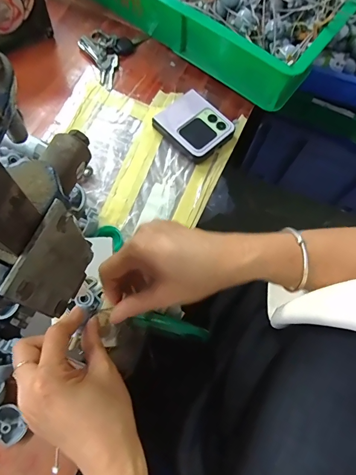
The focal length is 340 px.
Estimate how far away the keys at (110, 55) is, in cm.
49.6
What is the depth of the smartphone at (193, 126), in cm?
45.2
